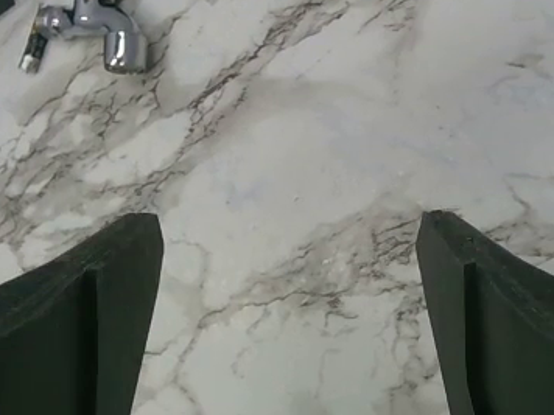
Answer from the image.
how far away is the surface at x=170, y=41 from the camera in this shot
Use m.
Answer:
around 0.325 m
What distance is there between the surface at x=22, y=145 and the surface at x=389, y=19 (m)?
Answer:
around 0.234 m
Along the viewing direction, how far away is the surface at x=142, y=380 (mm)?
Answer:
around 317 mm
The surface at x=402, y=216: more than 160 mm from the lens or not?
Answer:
yes
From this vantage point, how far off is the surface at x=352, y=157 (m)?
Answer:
around 0.270 m
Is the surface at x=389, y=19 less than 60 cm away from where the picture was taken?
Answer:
yes
